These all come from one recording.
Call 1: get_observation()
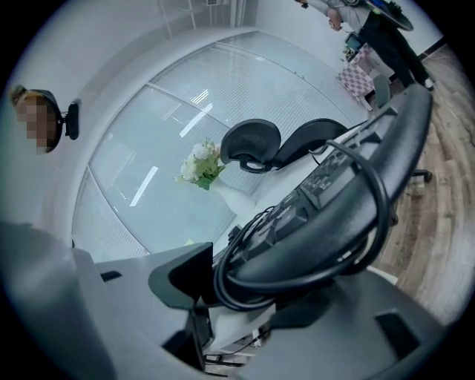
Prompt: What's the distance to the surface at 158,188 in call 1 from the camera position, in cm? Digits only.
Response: 66.4

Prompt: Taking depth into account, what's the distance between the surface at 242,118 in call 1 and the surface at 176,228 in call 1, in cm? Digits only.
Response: 88.6

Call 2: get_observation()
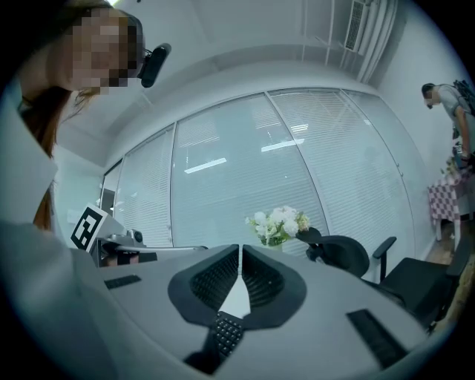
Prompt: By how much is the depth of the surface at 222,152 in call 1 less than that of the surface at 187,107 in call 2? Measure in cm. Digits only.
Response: 79.1

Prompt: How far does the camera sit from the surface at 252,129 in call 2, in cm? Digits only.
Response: 86.0

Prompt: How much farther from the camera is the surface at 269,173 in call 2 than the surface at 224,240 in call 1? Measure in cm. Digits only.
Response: 22.2

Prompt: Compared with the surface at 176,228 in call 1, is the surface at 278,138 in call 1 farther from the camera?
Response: no

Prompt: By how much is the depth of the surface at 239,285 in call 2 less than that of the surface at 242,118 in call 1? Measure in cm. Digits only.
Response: 26.9

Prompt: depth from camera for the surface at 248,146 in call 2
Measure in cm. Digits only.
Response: 81.8

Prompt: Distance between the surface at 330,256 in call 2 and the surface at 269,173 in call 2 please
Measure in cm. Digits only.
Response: 57.0

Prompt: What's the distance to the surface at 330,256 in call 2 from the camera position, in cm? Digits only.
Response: 26.6

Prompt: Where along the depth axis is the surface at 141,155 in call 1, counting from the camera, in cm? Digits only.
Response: 66.5

